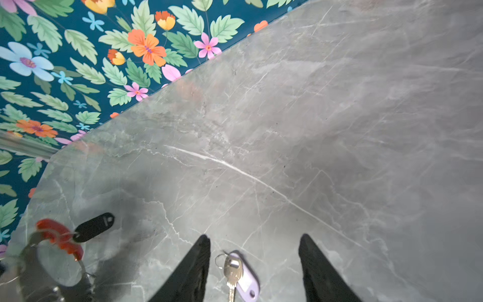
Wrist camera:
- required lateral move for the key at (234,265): Left
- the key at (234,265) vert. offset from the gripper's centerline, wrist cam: 11.1 cm down
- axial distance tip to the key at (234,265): 5.2 cm
